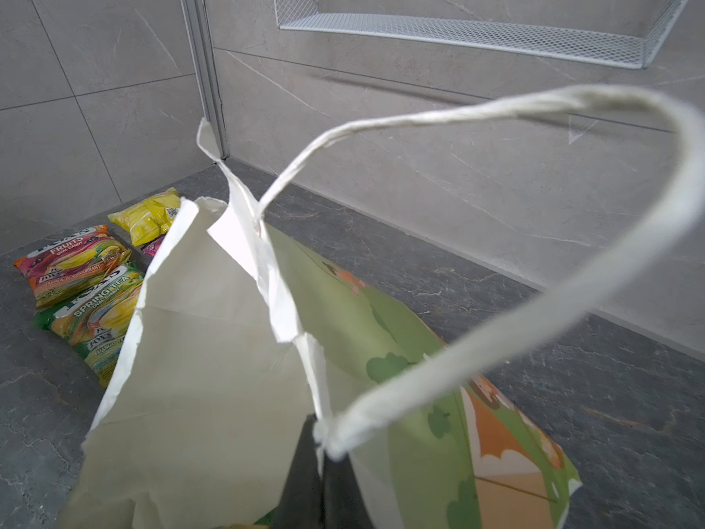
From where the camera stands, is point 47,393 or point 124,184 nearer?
point 47,393

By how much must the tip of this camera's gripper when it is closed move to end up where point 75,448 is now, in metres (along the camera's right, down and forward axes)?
(-0.267, 0.122, 0.174)

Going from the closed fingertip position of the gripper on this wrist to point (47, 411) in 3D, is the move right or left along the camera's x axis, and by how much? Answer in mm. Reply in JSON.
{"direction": "left", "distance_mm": 320}

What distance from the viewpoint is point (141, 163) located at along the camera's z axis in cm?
65.0

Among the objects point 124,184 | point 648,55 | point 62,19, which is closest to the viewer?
point 648,55

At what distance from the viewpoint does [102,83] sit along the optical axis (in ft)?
1.759

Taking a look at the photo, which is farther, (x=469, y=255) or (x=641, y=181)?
(x=469, y=255)

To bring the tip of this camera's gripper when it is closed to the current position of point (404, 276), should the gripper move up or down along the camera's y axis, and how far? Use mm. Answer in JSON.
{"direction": "up", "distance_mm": 33}

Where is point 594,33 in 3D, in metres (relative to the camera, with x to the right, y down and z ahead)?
(0.257, -0.232, 0.346)

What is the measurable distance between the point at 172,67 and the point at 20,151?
0.334 meters

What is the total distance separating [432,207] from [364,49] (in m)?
0.275

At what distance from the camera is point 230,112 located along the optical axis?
73.1cm

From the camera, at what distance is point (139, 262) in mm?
461

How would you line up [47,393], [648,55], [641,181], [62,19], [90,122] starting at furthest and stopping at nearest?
[90,122]
[62,19]
[641,181]
[47,393]
[648,55]

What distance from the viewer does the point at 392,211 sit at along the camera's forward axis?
0.613 metres

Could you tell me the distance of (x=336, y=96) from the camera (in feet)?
1.834

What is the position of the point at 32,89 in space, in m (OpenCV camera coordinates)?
(-0.553, -0.285, 0.457)

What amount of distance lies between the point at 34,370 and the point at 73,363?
4.2 centimetres

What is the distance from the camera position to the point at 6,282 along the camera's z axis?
403 millimetres

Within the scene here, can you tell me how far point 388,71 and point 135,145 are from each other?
0.567 meters

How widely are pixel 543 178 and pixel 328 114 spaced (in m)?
0.386

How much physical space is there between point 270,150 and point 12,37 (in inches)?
17.92

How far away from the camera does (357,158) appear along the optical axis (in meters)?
0.599

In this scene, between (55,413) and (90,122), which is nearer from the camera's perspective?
(55,413)

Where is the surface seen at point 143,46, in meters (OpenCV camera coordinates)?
(-0.433, -0.424, 0.570)

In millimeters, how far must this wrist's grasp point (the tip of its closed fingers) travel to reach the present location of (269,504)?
87

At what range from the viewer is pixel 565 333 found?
0.439 metres
